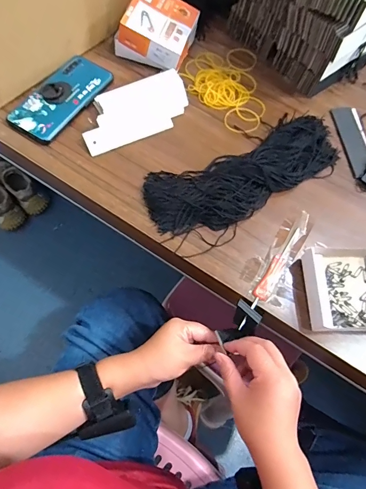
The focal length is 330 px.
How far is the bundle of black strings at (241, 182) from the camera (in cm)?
44.2
